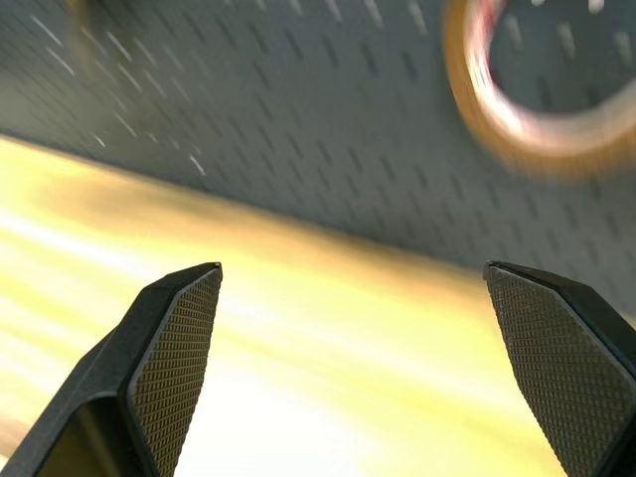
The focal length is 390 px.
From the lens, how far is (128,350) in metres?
0.06

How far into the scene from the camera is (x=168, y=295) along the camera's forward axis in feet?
0.24

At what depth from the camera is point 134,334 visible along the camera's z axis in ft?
0.21

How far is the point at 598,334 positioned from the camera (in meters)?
0.06

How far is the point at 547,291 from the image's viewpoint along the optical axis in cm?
7.7

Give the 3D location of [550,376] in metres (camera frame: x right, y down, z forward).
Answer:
(0.046, 0.027, 0.076)

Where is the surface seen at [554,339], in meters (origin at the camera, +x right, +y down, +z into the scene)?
(0.046, 0.019, 0.074)

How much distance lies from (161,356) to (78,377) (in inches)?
0.49

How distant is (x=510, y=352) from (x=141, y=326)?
0.272 feet

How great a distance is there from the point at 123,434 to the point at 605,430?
0.246 feet

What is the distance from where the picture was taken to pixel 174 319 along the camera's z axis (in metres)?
0.07

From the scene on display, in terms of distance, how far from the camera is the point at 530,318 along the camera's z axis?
0.275 ft

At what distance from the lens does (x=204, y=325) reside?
0.09 metres

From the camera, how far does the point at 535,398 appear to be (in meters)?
0.08

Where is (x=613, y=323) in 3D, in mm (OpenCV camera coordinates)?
(51, 15, 66)
